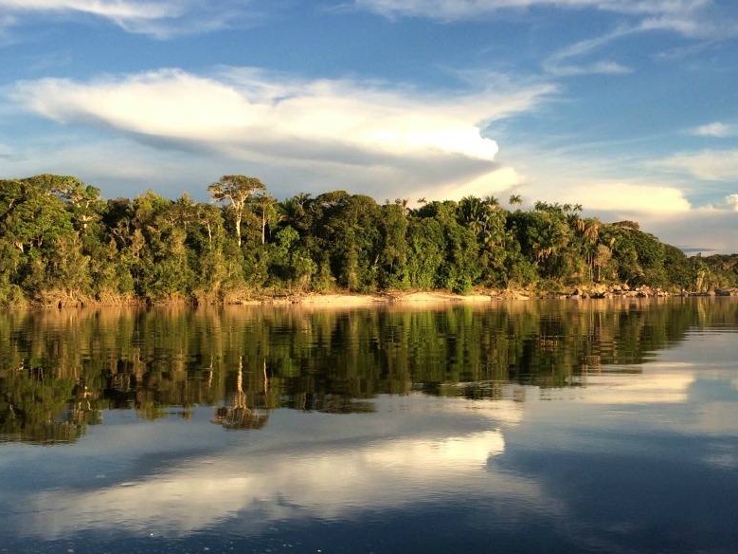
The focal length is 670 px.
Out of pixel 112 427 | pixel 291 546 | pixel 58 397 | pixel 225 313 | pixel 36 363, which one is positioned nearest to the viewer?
pixel 291 546

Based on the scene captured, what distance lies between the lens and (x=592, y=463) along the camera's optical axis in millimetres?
9756

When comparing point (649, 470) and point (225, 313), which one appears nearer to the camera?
point (649, 470)

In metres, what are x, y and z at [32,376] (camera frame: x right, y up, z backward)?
(-9.60, -2.83, -18.99)

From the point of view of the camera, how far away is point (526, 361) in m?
22.5

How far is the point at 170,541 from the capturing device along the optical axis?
6995 mm

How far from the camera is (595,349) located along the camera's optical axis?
26992 millimetres

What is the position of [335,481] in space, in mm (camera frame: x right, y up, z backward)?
(-446, -2748, -8967)

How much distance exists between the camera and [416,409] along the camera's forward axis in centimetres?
1393

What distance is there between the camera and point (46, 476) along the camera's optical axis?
922cm

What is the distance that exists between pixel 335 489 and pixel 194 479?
199 cm

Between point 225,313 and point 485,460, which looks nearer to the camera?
point 485,460

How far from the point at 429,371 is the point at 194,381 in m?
6.90

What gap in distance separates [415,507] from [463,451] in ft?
8.91

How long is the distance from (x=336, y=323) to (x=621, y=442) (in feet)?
119

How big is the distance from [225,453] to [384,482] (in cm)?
280

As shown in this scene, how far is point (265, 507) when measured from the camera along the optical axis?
7924mm

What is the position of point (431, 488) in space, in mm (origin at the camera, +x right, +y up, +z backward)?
(809, -2729, -8628)

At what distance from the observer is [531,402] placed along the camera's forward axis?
14585mm

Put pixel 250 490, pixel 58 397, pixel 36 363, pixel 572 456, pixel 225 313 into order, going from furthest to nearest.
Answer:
pixel 225 313, pixel 36 363, pixel 58 397, pixel 572 456, pixel 250 490

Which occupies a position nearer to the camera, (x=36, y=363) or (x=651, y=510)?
(x=651, y=510)

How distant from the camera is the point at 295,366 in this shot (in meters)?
21.4

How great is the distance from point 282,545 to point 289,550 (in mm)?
133
